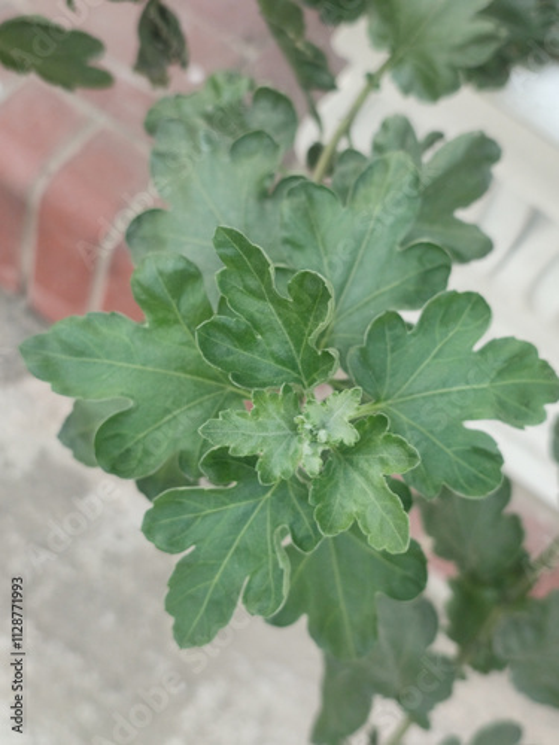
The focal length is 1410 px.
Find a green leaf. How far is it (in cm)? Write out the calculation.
Pixel: (140, 368)
Edge pixels: (140, 267), (140, 476)
Size in the image = 476 − 267 = 209 px
Actual size ≈ 5.3 cm
Distance from the camera = focal length × actual size ÷ size in the image = 1410 × 5.3 ÷ 209 = 35.8 cm
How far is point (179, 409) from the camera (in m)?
0.360
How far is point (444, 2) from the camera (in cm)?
39.9
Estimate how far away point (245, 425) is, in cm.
33.5
